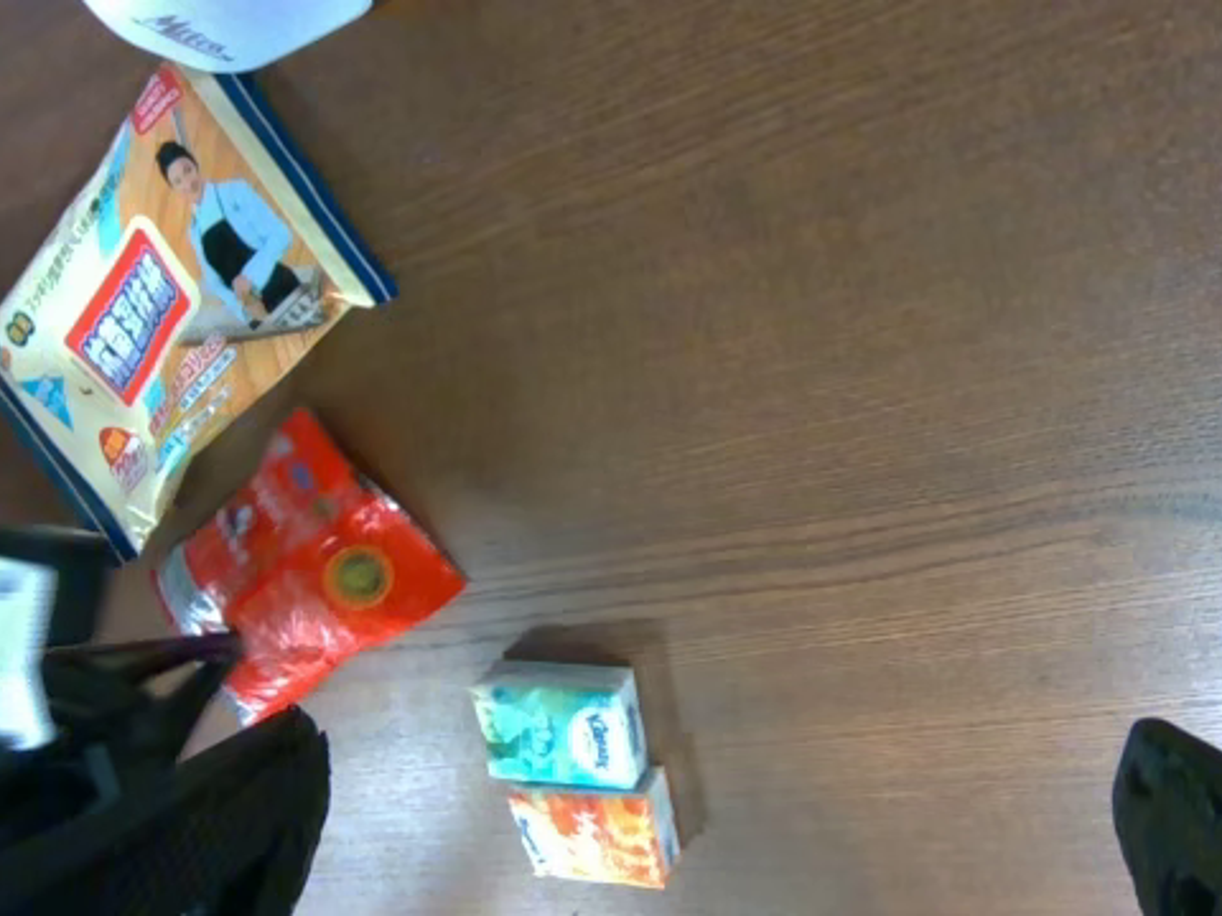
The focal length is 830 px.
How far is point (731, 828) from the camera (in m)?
0.395
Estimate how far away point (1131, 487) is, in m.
0.302
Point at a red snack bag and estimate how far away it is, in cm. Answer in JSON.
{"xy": [309, 571], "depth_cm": 38.5}
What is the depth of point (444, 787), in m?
0.441
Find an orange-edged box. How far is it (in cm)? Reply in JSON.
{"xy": [599, 835], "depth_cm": 38.4}
